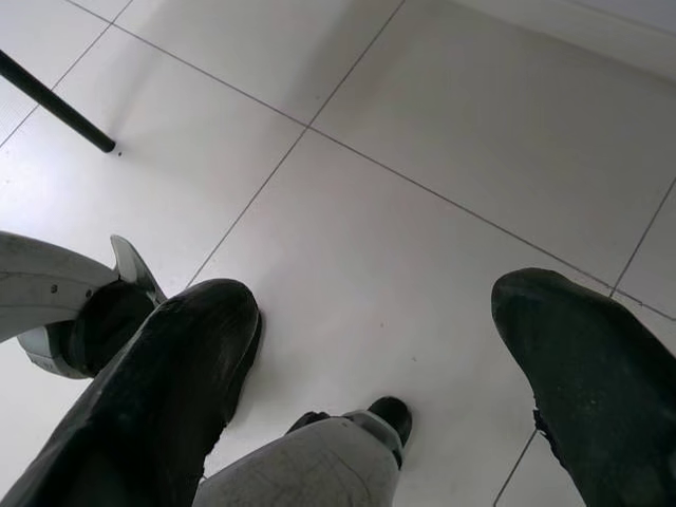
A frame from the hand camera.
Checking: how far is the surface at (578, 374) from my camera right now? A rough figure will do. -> 7 centimeters
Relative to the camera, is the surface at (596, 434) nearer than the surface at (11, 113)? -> yes
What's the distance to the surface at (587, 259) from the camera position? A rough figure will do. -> 61 centimeters
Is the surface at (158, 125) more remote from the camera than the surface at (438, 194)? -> yes
